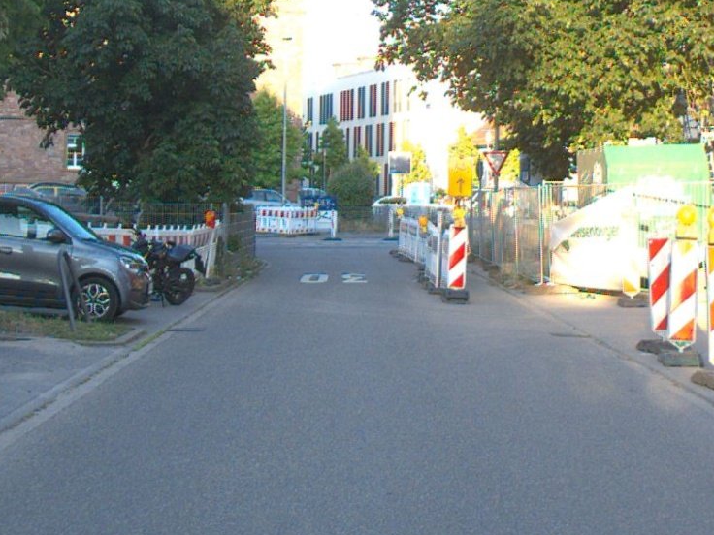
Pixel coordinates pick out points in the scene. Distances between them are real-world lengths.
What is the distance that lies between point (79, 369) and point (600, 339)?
7491mm

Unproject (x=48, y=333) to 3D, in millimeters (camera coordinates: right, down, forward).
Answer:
(-3470, 709, 17760)

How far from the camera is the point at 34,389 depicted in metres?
13.5

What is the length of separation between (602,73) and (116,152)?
10.8 meters

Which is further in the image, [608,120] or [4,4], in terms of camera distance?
[608,120]

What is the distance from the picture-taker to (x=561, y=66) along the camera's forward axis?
3042 cm

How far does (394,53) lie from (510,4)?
405 cm

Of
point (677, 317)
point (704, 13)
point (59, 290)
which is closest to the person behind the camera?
point (677, 317)

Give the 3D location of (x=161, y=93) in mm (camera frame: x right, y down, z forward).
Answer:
(-4206, -3583, 33670)

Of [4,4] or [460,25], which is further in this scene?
[460,25]

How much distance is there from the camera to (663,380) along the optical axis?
15024 mm

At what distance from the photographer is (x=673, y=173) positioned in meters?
28.5

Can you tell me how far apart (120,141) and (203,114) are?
2.11 meters

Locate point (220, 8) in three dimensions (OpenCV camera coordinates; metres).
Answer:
(-3.05, -5.54, 34.99)

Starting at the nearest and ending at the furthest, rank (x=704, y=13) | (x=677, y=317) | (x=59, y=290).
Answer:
(x=677, y=317)
(x=59, y=290)
(x=704, y=13)

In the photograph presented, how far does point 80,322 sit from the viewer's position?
1884 cm

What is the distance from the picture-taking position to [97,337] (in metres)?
17.9

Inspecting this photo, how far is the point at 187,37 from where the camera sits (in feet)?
106

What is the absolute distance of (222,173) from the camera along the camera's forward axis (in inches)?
1281

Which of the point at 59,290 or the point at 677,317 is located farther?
the point at 59,290

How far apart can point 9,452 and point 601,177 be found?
20.4 meters

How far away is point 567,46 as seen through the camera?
30.9 metres

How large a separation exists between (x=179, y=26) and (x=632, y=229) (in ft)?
38.7
